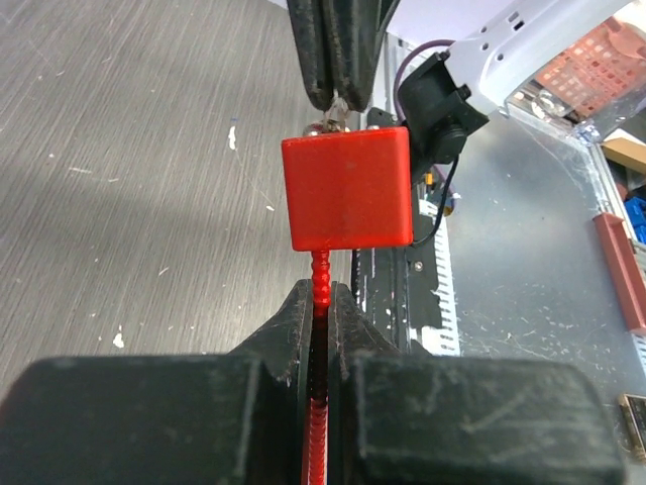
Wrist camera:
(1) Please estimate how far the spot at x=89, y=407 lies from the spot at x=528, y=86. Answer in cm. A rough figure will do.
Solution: 98 cm.
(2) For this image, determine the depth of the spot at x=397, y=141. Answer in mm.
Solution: 98 mm.
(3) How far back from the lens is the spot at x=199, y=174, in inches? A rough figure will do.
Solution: 15 in.
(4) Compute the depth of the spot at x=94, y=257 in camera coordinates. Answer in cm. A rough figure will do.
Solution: 31 cm.
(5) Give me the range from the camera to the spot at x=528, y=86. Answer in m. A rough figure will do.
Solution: 0.83 m.
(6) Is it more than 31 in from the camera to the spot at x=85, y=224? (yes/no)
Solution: No.
